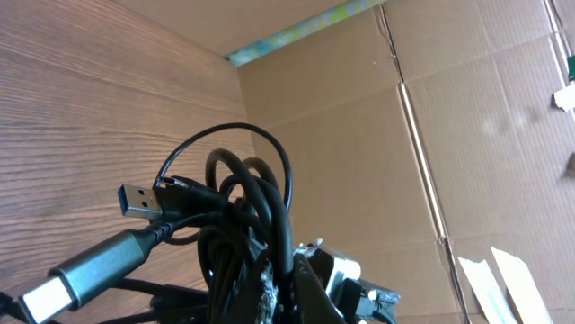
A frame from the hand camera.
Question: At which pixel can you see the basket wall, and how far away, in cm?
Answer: I can't see the basket wall here.

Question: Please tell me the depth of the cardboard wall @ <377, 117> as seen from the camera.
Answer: 72.8 cm

